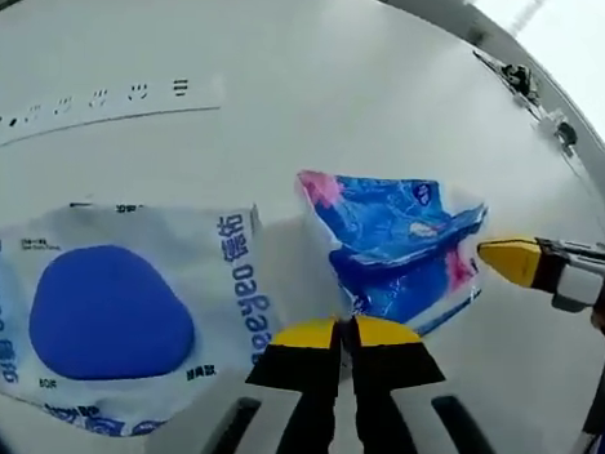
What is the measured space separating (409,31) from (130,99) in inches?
26.99

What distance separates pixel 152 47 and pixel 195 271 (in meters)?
0.264

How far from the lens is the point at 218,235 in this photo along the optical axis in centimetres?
15.3

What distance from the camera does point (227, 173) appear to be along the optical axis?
0.623 feet

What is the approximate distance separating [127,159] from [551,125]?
1.165m

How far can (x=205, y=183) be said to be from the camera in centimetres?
18.1

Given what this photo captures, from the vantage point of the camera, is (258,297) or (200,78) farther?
(200,78)

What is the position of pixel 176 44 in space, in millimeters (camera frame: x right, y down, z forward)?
(-157, -201, 238)

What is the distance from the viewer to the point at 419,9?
90.8 centimetres

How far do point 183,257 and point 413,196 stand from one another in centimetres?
15.0

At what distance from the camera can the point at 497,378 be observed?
0.559 ft

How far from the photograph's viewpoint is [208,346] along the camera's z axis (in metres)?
0.128

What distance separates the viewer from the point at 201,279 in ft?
0.461

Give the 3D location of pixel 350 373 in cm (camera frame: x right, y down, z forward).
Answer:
(2.5, 8.7, 14.3)

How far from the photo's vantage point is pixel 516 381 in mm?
172

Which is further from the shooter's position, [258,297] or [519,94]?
[519,94]

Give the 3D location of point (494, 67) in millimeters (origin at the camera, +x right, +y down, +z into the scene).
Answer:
(776, -651, 770)

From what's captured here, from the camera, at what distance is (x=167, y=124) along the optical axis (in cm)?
19.1

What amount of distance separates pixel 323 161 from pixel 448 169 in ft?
0.529

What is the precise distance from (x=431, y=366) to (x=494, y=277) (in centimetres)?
21.7

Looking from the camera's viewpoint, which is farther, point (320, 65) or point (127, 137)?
point (320, 65)

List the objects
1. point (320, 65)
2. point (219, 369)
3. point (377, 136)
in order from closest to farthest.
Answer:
1. point (219, 369)
2. point (377, 136)
3. point (320, 65)

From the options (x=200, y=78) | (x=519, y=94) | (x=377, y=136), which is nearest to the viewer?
(x=200, y=78)
